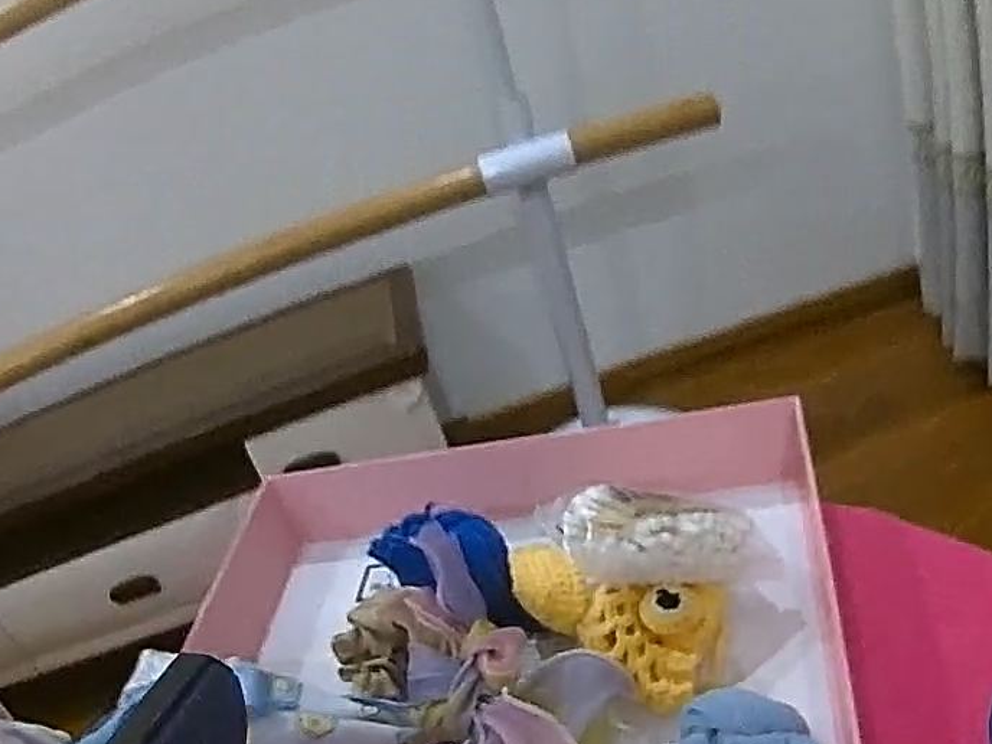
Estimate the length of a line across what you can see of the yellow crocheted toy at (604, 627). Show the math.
Real size: about 8.2 cm
Edges: (526, 608), (717, 655)
Size in pixels = sqrt((717 - 526)^2 + (655 - 608)^2) = 197 px
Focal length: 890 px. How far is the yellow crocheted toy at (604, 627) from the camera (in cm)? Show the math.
Distance = focal length * real size / size in pixels = 890 * 8.2 / 197 = 37.0 cm
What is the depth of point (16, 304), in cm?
138.7
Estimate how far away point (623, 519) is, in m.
0.370
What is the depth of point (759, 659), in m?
0.359
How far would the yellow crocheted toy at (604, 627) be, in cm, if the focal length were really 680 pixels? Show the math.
Distance = focal length * real size / size in pixels = 680 * 8.2 / 197 = 28.3 cm
